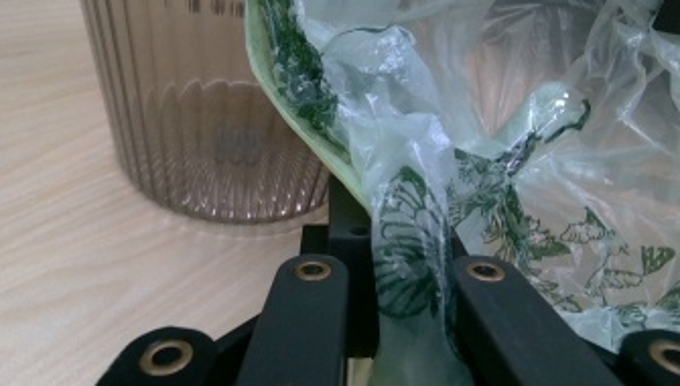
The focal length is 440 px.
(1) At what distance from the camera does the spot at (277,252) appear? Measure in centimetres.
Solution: I'd estimate 26.2 cm.
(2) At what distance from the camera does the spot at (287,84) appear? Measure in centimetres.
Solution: I'd estimate 11.0 cm.
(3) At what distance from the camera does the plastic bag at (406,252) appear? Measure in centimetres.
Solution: I'd estimate 8.2 cm.
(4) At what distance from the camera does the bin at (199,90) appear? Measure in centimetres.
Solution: I'd estimate 20.8 cm.
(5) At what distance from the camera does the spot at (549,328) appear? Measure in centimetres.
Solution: I'd estimate 6.3 cm.
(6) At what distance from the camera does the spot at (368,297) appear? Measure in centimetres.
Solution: I'd estimate 8.4 cm.
